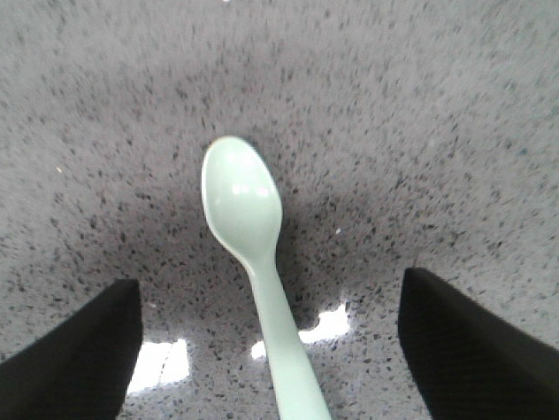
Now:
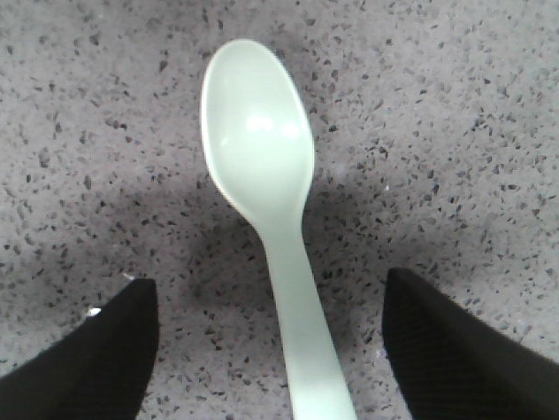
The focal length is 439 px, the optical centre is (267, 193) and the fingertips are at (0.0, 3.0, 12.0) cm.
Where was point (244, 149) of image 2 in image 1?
[232, 208]
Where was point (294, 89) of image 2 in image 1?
[264, 166]
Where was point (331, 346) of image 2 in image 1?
[303, 351]
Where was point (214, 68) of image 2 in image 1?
[210, 156]
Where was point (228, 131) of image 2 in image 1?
[220, 195]
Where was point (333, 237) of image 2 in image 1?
[301, 269]
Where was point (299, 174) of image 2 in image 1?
[271, 224]
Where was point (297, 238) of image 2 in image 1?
[273, 269]
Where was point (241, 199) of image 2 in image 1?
[231, 244]
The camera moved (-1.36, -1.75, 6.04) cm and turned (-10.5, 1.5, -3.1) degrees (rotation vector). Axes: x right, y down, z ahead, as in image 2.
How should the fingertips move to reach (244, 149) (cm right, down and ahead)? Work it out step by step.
Same point in image 1: (232, 208)
Lens distortion: small
With the camera's turn undone = (232, 208) rotated by (10.5, -1.5, 3.1) degrees = (221, 125)
Shift in y = 125 - 149 = -24 px
Pixels from centre = 125 - 193 = -68 px
Depth = (focal length · move down - pixels from centre · move ahead) / shift = (439 · (-1.75) - (-68) · 6.04) / (-24) = (-768.25 - (-410.72)) / (-24) = -357.53 / (-24) = 14.9 cm
Right of the camera = (x - centre x) · depth / focal length = (244 - 267) · 14.9 / 439 = -0.8 cm
Down from the camera = (y - centre y) · depth / focal length = (149 - 193) · 14.9 / 439 = -1.5 cm
From the fingertips = (right, down, depth) - fingertips = (-0.8, -1.5, 14.9) - (0.0, 3.0, 12.0) = (-0.8, -4.5, 2.9) cm
Is that point where the fingertips would close? no
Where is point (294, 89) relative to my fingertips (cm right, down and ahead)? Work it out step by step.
Same point in image 1: (264, 166)
Lens distortion: small
With the camera's turn undone = (264, 166) rotated by (10.5, -1.5, 3.1) degrees = (256, 83)
Shift in x = 256 - 294 = -38 px
Pixels from centre = 256 - 267 = -11 px
Depth = (focal length · move right - pixels from centre · move ahead) / shift = (439 · (-1.36) - (-11) · 6.04) / (-38) = (-597.04 - (-66.44)) / (-38) = -530.6 / (-38) = 14.0 cm
Right of the camera = (x - centre x) · depth / focal length = (294 - 267) · 14.0 / 439 = 0.9 cm
Down from the camera = (y - centre y) · depth / focal length = (89 - 193) · 14.0 / 439 = -3.3 cm
From the fingertips = (right, down, depth) - fingertips = (0.9, -3.3, 14.0) - (0.0, 3.0, 12.0) = (0.9, -6.3, 2.0) cm
Is that point where the fingertips would close? no
